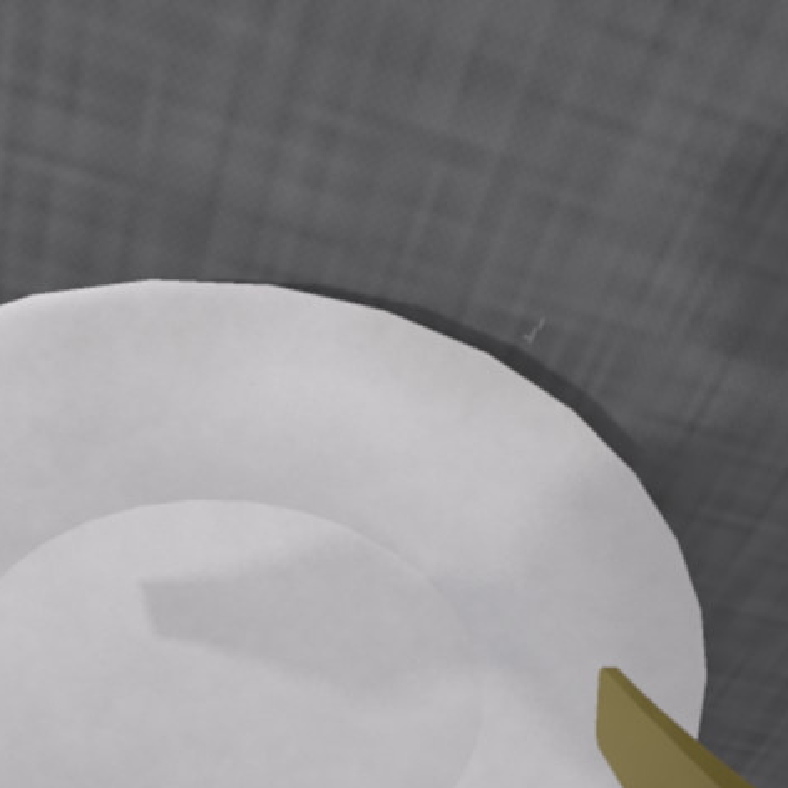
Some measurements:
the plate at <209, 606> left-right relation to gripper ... left
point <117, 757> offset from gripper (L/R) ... left: 44 millimetres
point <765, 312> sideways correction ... right: 92 millimetres
